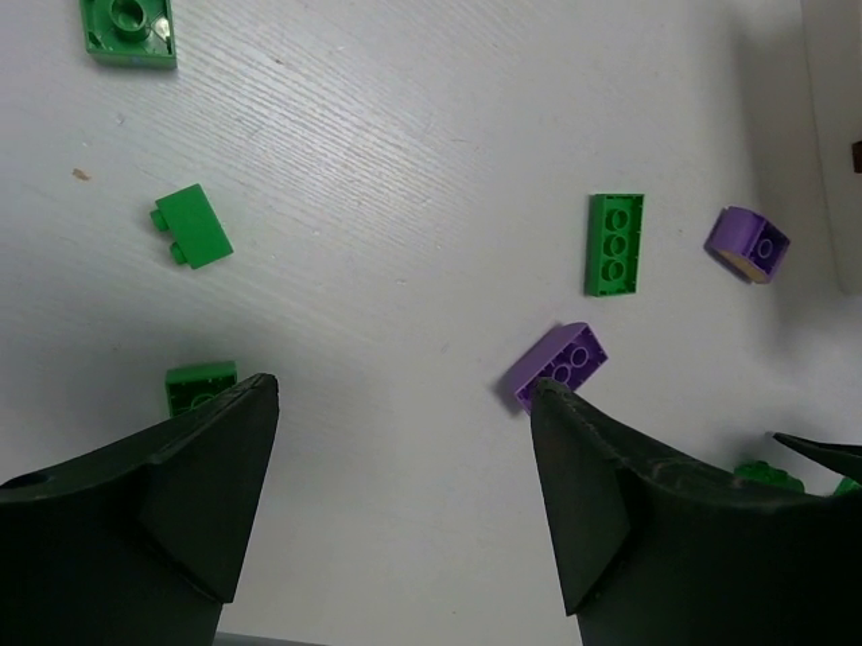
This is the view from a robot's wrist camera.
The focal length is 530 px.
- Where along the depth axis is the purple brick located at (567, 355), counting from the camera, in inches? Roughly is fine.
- 13 inches.
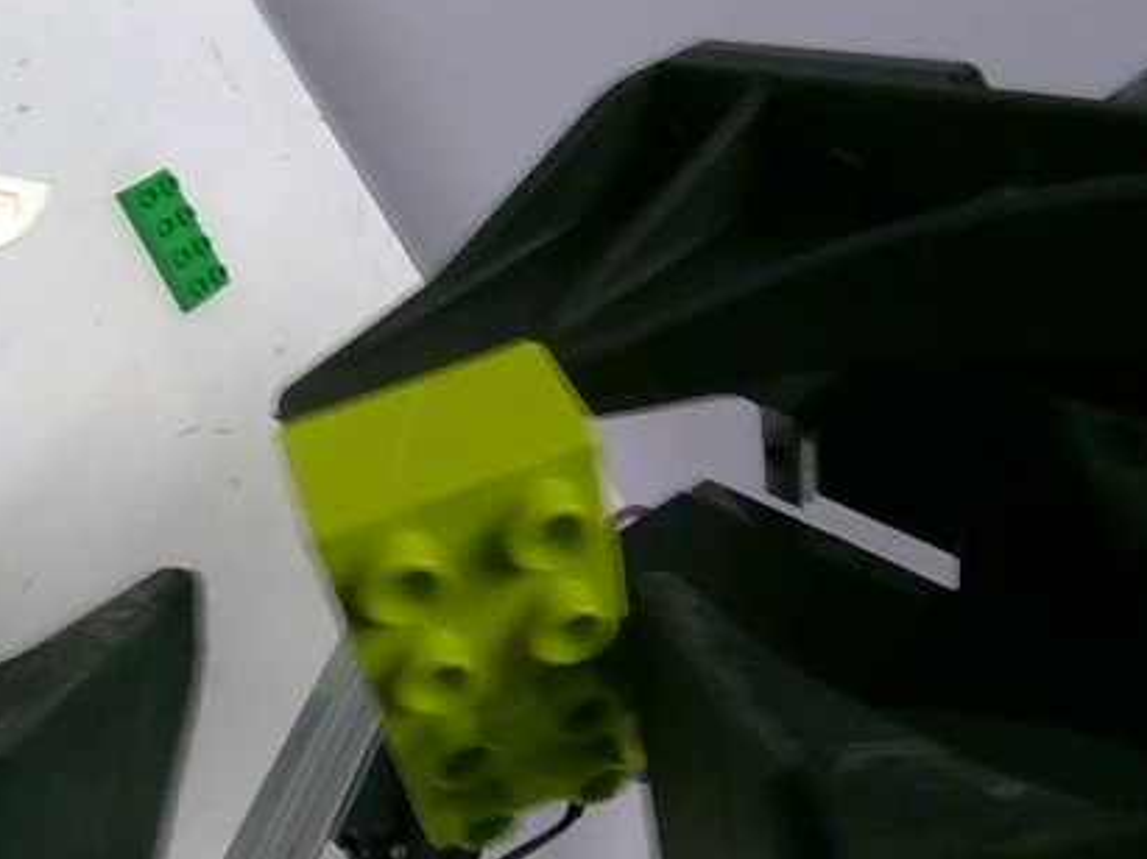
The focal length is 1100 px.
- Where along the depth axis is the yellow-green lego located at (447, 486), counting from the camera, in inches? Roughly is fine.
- 4 inches.
